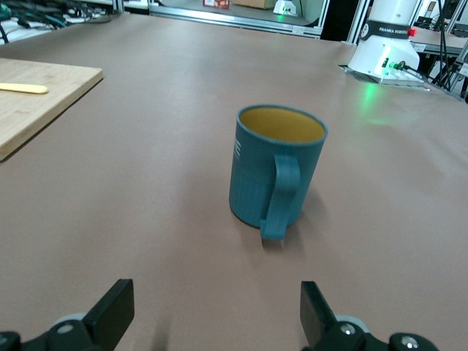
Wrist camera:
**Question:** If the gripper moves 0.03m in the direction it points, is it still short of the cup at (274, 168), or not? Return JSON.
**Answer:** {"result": true}

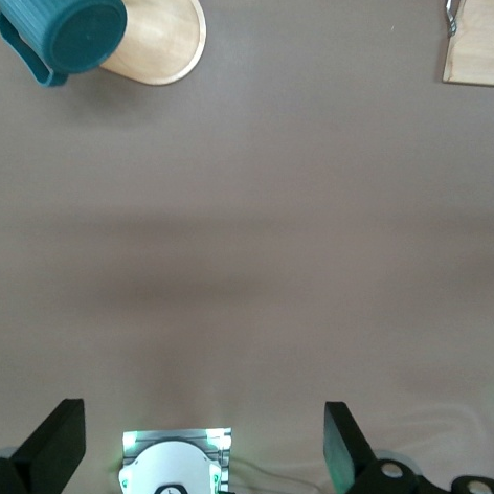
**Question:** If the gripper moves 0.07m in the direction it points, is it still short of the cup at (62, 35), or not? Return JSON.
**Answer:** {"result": true}

